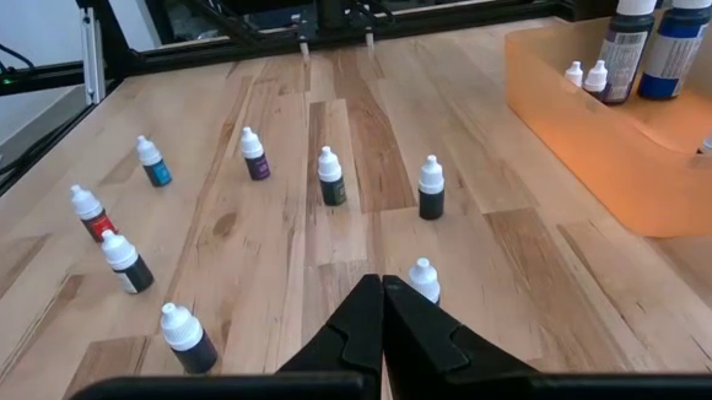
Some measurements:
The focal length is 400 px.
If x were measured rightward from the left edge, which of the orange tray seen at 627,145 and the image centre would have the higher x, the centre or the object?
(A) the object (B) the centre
(A) the object

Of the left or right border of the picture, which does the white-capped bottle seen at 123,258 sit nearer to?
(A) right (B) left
(B) left

